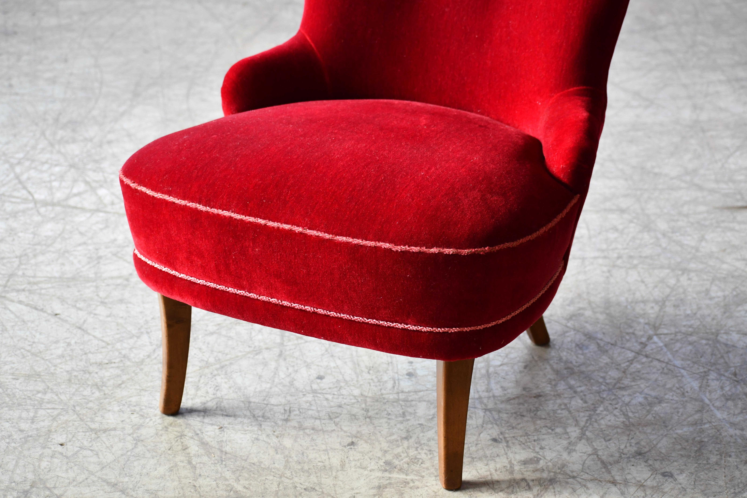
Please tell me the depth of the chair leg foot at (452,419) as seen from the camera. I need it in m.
1.540 m
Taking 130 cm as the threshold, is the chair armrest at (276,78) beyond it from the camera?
Yes
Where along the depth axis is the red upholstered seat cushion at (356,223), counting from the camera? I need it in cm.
140.3 cm
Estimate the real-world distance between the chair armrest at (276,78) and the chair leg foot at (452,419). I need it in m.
0.592 m
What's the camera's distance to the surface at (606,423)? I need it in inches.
68.1 in
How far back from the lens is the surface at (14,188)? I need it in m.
2.403 m
